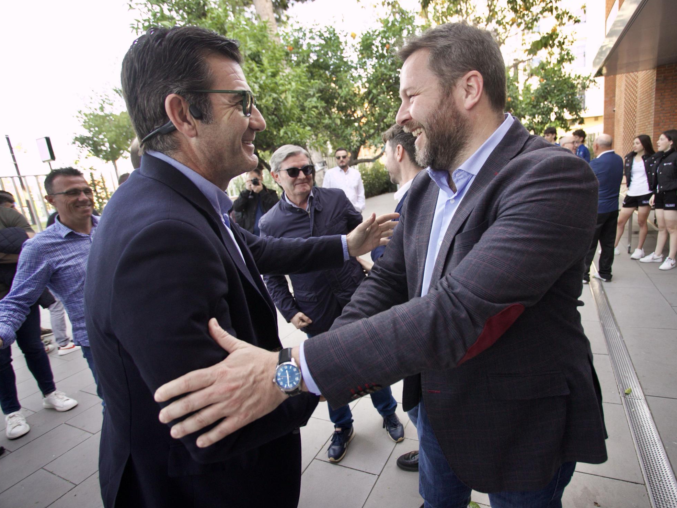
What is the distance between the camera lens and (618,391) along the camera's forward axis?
3.23 m

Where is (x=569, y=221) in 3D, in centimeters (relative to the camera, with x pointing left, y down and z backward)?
(-61, -9, -104)

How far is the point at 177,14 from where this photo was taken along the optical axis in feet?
19.3

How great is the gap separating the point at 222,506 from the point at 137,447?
0.32 metres

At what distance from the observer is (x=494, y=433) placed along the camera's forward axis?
50.3 inches

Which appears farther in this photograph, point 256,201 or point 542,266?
point 256,201

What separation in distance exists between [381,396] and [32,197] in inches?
391

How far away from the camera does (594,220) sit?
1112mm

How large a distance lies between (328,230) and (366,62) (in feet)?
29.2

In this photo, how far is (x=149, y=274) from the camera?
0.91 m

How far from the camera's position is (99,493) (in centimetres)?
278

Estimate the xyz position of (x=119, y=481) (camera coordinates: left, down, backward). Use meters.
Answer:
(0.66, 0.69, -1.19)

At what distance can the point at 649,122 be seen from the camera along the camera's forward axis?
9948 millimetres

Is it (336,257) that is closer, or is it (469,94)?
(469,94)

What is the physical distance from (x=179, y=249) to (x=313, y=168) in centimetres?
240

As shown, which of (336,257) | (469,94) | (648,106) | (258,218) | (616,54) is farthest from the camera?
(648,106)

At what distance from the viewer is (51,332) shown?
6.26 metres

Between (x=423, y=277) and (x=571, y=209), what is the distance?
1.81ft

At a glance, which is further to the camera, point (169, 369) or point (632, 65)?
point (632, 65)

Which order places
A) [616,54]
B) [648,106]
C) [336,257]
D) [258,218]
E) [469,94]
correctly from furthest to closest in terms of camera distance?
[648,106] → [616,54] → [258,218] → [336,257] → [469,94]

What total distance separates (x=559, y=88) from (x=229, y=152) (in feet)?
52.6

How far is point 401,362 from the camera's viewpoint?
100cm

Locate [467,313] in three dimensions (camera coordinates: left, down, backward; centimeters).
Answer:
(-33, 15, -100)
